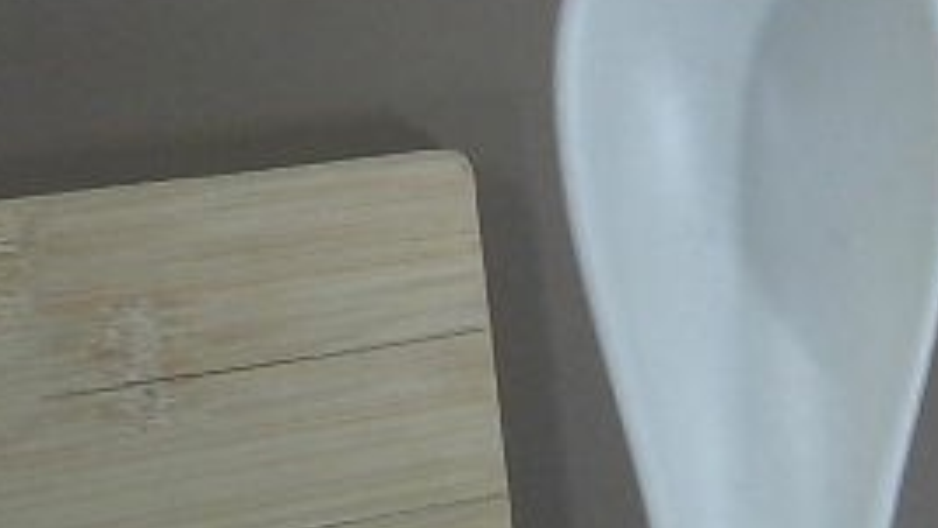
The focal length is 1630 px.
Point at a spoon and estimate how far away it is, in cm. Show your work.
Pixel: (757, 22)
Endpoints: (603, 346), (929, 346)
Size in pixels = 929 - 603 = 326 px
Physical size ~ 3.3 cm
Distance from the camera = focal length * physical size / size in pixels = 1630 * 3.3 / 326 = 16.5 cm
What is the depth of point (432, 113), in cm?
31.6
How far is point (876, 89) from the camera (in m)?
0.180
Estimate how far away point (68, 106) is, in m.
0.296
